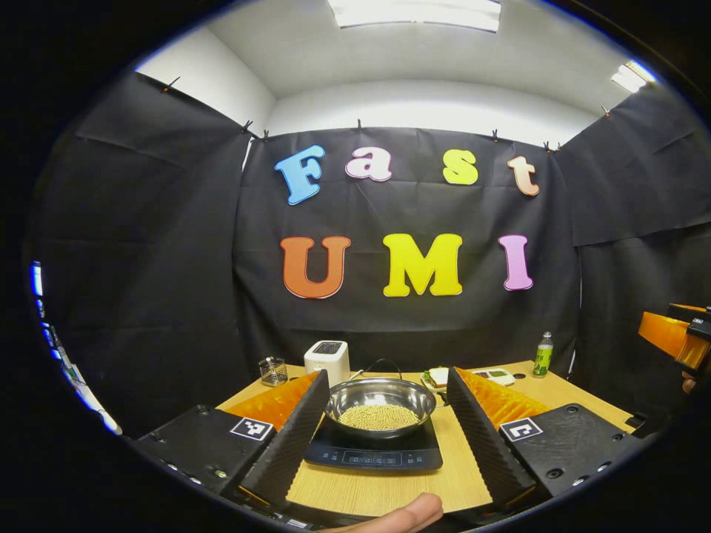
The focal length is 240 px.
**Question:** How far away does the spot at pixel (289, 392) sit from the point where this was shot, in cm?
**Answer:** 11.7 cm

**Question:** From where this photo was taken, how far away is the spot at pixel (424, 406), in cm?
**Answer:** 44.4 cm

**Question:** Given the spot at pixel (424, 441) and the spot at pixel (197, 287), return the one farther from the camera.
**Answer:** the spot at pixel (197, 287)

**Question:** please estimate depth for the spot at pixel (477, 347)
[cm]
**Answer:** 87.0 cm

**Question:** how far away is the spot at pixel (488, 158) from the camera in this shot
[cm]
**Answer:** 93.7 cm

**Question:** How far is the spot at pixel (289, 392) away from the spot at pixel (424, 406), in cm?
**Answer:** 47.3 cm

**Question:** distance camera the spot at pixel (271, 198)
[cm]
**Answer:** 102.5 cm

